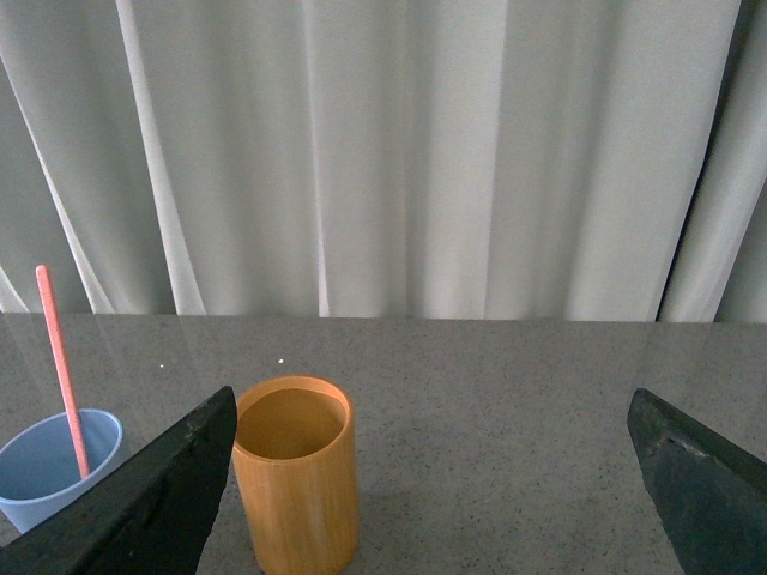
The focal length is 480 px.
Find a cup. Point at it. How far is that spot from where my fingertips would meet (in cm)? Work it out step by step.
Where the fingertips would meet: pixel (421, 400), depth ≈ 10.0 cm
Cup: pixel (294, 440), depth ≈ 35.8 cm
Forward = object depth − fingertip depth = 35.8 − 10.0 = 25.8 cm
Right of the fingertips ≈ -7.5 cm
Down from the fingertips ≈ 8.8 cm
Straight-line distance = √(forward² + right² + down²) = √(25.8² + (-7.5)² + 8.8²) = 28.3 cm
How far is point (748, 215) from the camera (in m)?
0.554
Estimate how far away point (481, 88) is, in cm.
49.7
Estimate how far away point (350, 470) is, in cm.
31.2
